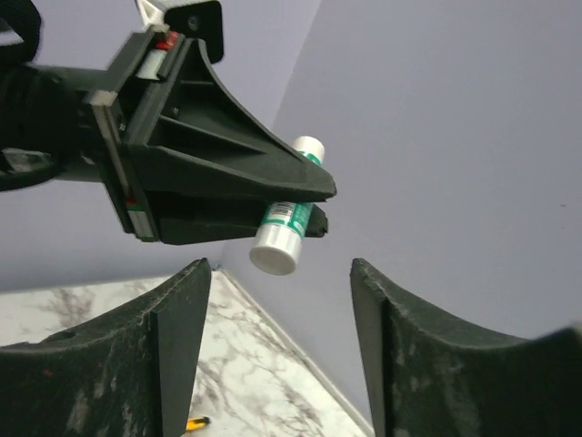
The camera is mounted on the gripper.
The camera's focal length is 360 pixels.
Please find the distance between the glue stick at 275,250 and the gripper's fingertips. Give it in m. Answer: The glue stick at 275,250 is 0.014 m away.
